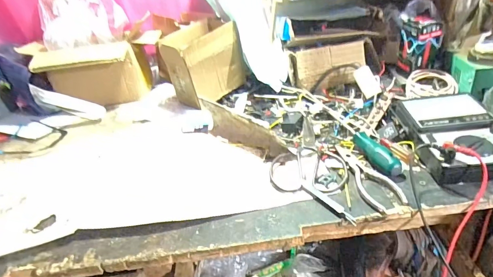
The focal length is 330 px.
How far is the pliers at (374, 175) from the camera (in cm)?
47.0
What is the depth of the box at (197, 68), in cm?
74.1
